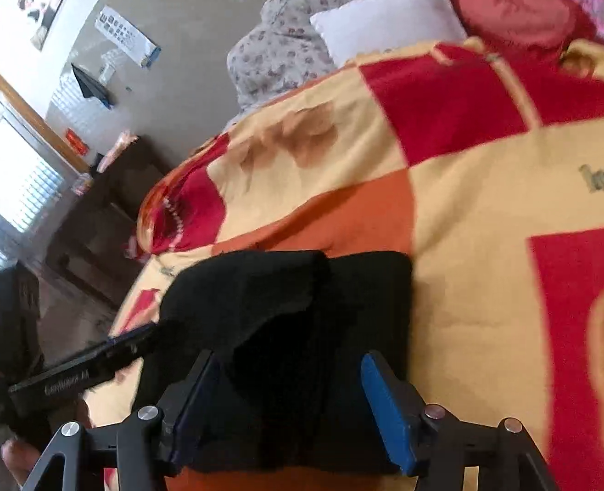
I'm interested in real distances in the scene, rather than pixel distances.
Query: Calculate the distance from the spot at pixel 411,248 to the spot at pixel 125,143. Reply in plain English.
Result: The spot at pixel 125,143 lies at a distance from the spot at pixel 411,248 of about 189.8 cm.
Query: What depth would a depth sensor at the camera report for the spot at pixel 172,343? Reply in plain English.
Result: From where the picture was taken, the spot at pixel 172,343 is about 18.1 cm away.
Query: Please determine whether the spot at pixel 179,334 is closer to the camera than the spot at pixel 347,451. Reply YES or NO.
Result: NO
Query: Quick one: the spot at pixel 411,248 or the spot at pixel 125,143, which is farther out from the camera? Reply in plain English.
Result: Looking at the spot at pixel 125,143 and the spot at pixel 411,248, the one further back is the spot at pixel 125,143.
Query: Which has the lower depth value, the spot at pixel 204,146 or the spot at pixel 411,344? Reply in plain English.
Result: Of the spot at pixel 411,344 and the spot at pixel 204,146, the one nearer the lens is the spot at pixel 411,344.
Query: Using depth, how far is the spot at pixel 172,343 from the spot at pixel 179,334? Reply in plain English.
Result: The vector from the spot at pixel 172,343 to the spot at pixel 179,334 has a length of 1.1 cm.
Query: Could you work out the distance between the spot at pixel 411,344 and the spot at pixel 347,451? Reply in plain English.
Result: In the real scene, the spot at pixel 411,344 and the spot at pixel 347,451 are separated by 6.9 cm, point to point.
